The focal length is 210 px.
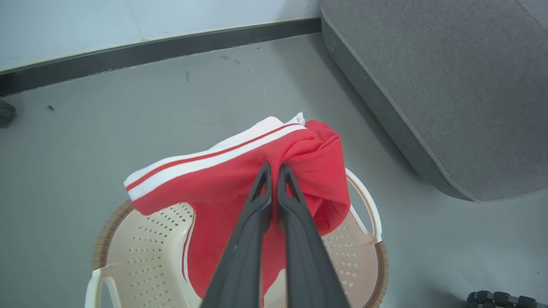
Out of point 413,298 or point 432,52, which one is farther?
point 413,298

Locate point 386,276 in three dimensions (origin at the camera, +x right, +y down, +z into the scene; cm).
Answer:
(13.3, 13.6, 24.5)

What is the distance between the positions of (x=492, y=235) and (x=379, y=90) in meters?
0.485

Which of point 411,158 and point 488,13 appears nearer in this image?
point 488,13

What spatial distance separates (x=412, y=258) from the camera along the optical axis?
16.98 inches

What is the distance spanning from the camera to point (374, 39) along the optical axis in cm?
39.1

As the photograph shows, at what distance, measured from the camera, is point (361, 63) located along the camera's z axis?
0.432 metres

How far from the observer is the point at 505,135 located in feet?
0.921

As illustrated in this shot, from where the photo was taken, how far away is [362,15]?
1.293ft

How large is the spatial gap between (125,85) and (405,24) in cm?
54.5

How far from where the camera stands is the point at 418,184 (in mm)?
506

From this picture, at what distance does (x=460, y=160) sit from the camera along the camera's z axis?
1.119ft

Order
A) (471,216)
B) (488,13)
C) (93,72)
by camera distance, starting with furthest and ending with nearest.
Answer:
(471,216)
(93,72)
(488,13)

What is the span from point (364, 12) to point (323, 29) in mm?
128

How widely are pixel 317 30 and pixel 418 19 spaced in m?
0.337

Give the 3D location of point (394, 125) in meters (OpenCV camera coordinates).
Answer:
(0.248, -0.082, 0.429)

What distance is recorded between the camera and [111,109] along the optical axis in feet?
1.285

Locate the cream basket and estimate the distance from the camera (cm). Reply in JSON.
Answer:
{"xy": [146, 239], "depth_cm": 25.4}
